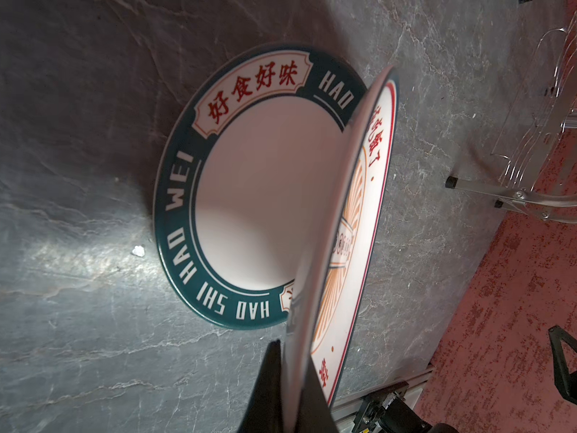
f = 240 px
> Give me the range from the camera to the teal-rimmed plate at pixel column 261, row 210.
16cm.
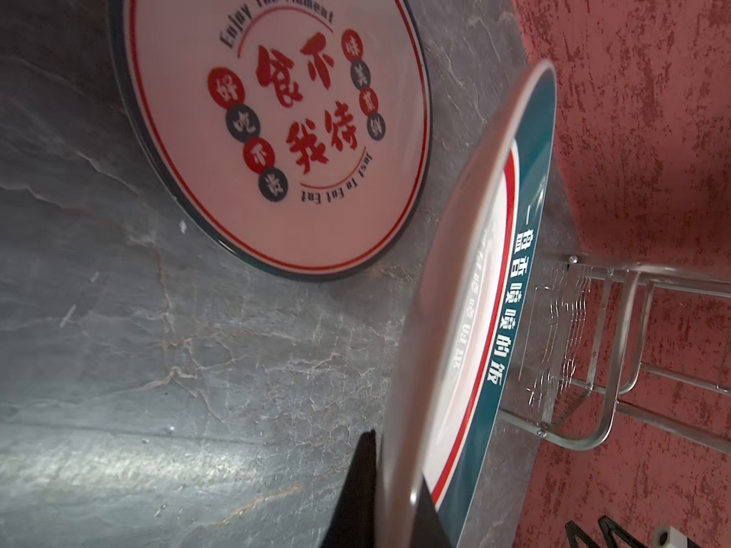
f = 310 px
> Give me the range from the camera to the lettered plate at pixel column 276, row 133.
18cm.
